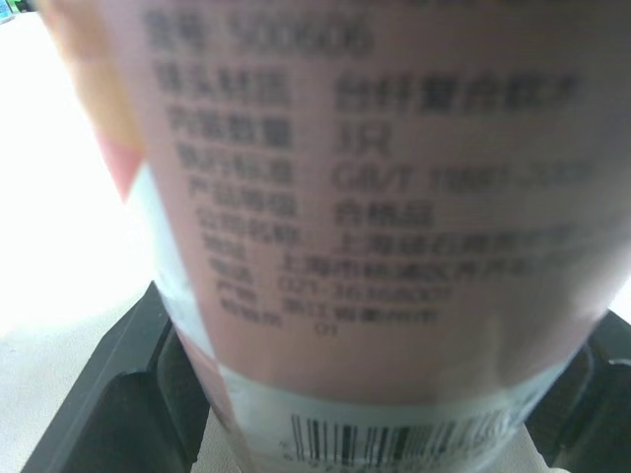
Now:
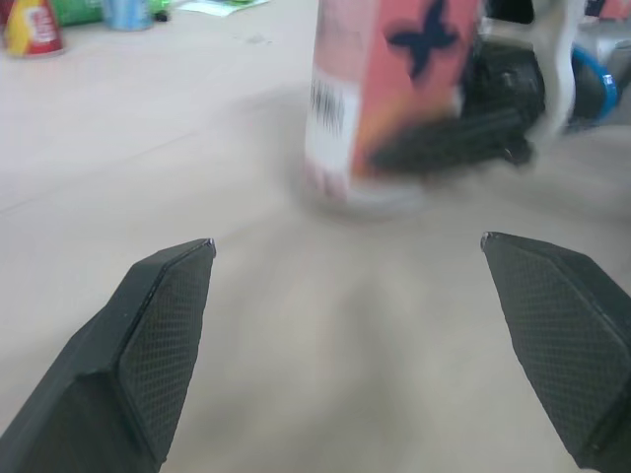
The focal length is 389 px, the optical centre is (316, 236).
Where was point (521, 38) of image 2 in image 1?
out of view
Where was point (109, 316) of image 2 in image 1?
on the gripper
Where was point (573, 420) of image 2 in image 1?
on the gripper
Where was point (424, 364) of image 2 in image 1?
out of view
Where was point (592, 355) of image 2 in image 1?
on the gripper
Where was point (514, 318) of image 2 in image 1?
on the gripper
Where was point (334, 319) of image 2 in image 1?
out of view
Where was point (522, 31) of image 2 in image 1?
out of view
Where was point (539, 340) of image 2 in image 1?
on the gripper
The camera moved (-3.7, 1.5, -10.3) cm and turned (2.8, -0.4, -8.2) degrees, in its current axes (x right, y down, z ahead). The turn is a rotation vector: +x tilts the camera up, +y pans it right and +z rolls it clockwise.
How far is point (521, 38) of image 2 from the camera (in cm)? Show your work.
In image 1: out of view, so can't triangulate
Estimated depth ≈ 18.0 cm
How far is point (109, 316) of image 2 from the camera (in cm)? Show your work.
In image 1: it moves with the camera, so can't triangulate
Estimated depth ≈ 6.4 cm
